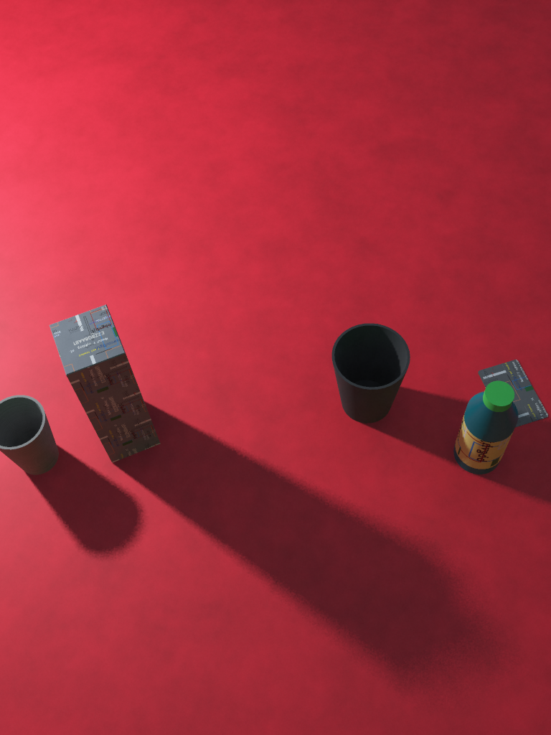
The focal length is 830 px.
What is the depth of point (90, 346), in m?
0.83
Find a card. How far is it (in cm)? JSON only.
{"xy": [521, 389], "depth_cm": 101.2}
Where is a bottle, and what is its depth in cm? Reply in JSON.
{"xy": [486, 428], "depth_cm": 87.1}
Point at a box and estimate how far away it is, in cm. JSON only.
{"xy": [105, 382], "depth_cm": 84.7}
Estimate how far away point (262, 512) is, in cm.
94.8
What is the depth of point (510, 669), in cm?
84.7
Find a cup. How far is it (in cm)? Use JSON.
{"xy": [369, 367], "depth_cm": 100.5}
